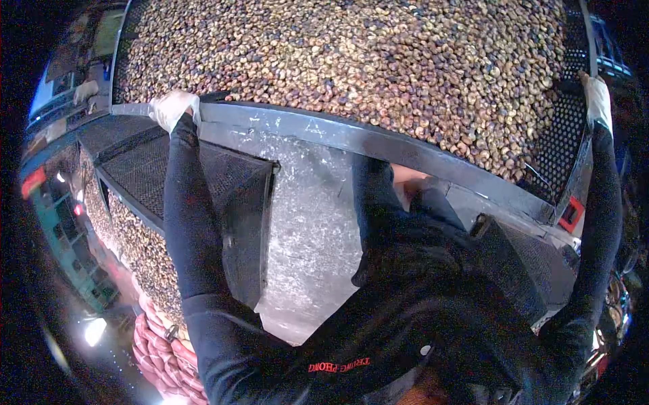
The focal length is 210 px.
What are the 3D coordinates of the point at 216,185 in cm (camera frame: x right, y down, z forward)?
(-59.5, -5.9, 89.4)

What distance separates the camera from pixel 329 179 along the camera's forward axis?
1.381m

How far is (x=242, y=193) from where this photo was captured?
1028 mm

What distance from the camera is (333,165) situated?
1.315m

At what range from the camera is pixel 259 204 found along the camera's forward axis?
1.234 m

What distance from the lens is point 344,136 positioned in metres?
0.299

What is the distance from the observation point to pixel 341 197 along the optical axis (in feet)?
4.710

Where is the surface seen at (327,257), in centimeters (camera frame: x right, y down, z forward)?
(-8.1, 51.2, 171.8)

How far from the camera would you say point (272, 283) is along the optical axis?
6.642ft

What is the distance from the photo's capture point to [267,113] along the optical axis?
30.7 cm

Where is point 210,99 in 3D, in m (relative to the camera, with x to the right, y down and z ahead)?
(-0.450, -0.347, 0.572)

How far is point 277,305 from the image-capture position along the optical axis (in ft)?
7.553
